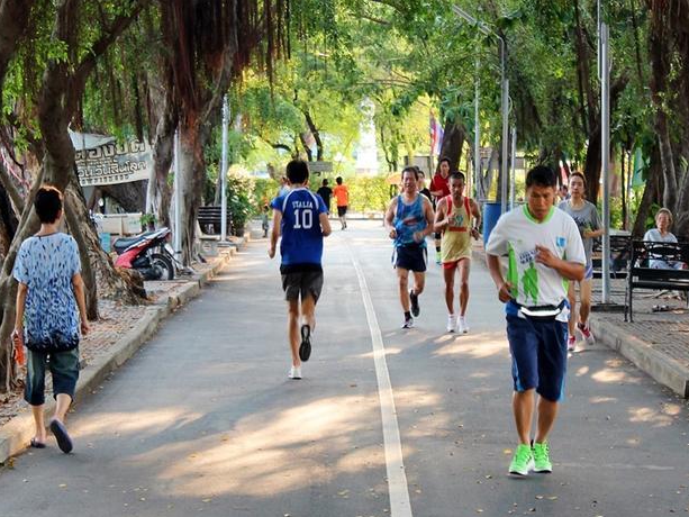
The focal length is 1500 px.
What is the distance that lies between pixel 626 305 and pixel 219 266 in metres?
15.6

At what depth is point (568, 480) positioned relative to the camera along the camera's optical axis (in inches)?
381

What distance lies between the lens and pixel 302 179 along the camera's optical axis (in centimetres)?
1438

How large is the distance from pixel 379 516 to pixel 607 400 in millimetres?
5422

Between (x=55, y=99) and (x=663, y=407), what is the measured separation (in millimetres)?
6954

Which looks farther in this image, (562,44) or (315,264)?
(562,44)

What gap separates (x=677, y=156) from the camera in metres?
27.2

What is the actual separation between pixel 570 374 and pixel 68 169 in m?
5.67

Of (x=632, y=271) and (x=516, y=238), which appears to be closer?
(x=516, y=238)

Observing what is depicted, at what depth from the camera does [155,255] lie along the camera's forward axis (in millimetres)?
27825

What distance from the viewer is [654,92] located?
20.0m

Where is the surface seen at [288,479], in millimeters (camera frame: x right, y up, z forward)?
(-362, -1418, 9637)

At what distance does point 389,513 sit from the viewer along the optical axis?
8614 mm

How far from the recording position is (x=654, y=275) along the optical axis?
19226 mm

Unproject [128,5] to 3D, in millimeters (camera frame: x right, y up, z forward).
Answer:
(-2372, 2789, 16336)

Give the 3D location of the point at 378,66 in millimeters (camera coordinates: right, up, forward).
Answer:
(1333, 7592, 59344)

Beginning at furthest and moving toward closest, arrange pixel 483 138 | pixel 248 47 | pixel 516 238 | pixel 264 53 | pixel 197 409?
pixel 483 138 > pixel 264 53 > pixel 248 47 > pixel 197 409 > pixel 516 238

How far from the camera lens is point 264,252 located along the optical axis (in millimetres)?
43317

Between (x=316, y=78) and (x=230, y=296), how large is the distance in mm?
28140

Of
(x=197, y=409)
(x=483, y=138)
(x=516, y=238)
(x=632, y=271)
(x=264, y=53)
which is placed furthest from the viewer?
(x=483, y=138)

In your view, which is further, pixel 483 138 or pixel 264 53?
pixel 483 138

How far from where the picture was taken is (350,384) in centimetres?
1414

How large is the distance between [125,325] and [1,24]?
7.25 metres
